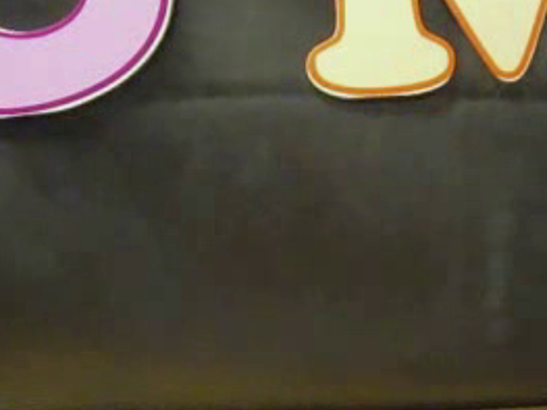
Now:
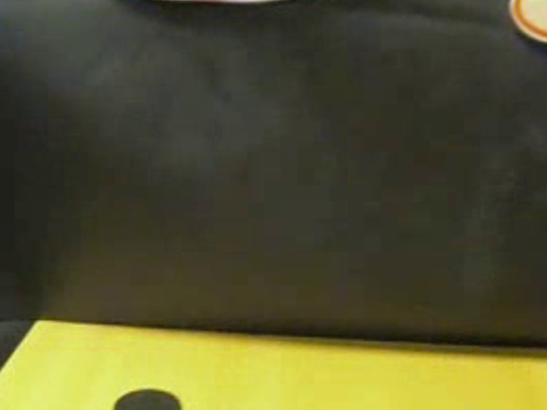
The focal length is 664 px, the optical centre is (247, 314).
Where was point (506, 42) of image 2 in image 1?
[313, 106]
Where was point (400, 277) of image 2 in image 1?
[263, 353]
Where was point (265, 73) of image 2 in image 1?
[88, 174]
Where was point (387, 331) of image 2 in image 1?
[266, 406]
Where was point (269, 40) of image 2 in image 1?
[84, 143]
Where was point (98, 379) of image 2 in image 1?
out of view
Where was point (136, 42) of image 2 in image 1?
out of view
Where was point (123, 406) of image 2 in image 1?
out of view
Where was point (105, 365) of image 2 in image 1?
out of view
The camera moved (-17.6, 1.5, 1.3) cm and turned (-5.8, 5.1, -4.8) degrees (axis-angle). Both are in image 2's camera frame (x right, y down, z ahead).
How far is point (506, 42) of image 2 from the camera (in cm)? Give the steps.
Same point in image 1: (313, 106)
Lens distortion: too large to triangulate
Estimated depth: about 45.3 cm
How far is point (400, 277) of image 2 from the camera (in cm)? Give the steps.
Same point in image 1: (263, 353)
Lens distortion: too large to triangulate
Estimated depth: about 58.3 cm
